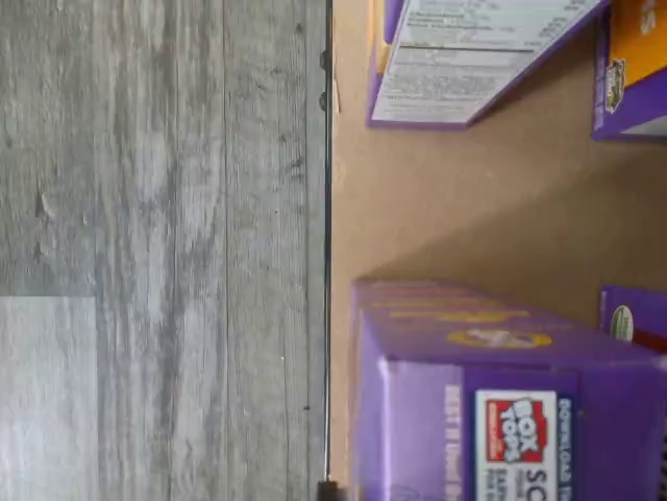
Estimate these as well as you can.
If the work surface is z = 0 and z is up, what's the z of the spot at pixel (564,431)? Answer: 20.1 centimetres
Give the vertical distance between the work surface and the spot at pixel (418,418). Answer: 20.1 centimetres
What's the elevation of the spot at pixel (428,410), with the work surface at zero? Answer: 20.1 centimetres
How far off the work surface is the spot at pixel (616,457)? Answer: 20.0 centimetres
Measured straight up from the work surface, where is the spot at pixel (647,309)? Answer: 4.5 centimetres
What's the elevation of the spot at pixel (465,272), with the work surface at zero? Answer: 0.0 centimetres
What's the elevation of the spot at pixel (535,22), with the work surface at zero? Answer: 14.9 centimetres
